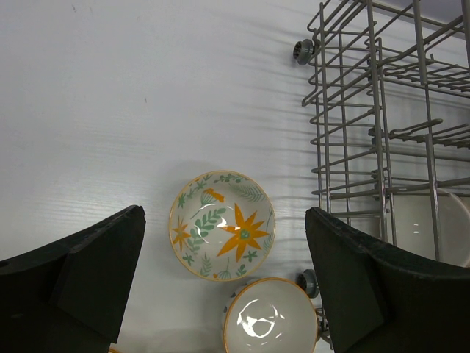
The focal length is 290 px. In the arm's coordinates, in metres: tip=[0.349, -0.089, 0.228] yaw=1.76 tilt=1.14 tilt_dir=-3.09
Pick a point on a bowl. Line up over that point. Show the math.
Bowl: at (221, 227)
Where the gripper would land: (183, 231)
Offset right in the image ≈ 0.049 m
Offset up in the image ≈ 0.007 m
Image right, in the arm's axes = (cos(yaw), sin(yaw)) = (cos(1.76), sin(1.76)) = (-0.188, 0.982)
Image up, in the arm's axes = (-sin(yaw), cos(yaw)) = (-0.982, -0.188)
Move = offset right × image right + offset up × image up = 0.049 × (-0.188, 0.982) + 0.007 × (-0.982, -0.188) = (-0.016, 0.047) m
New position = tip + move = (0.349, -0.089) + (-0.016, 0.047) = (0.333, -0.042) m
Length of the move = √((-0.016)² + 0.047²) = 0.050 m
Lined up already (within 0.02 m)? 0.050 ≥ 0.02, so no
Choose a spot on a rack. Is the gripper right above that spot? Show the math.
Rack: at (348, 84)
Where the gripper would land: (183, 231)
Offset right in the image ≈ 0.239 m
Offset up in the image ≈ 0.221 m
Image right, in the arm's axes = (cos(yaw), sin(yaw)) = (cos(1.76), sin(1.76)) = (-0.188, 0.982)
Image up, in the arm's axes = (-sin(yaw), cos(yaw)) = (-0.982, -0.188)
Move = offset right × image right + offset up × image up = 0.239 × (-0.188, 0.982) + 0.221 × (-0.982, -0.188) = (-0.262, 0.193) m
New position = tip + move = (0.349, -0.089) + (-0.262, 0.193) = (0.087, 0.104) m
Length of the move = √((-0.262)² + 0.193²) = 0.325 m
Lined up (within 0.02 m)? 0.325 ≥ 0.02, so no
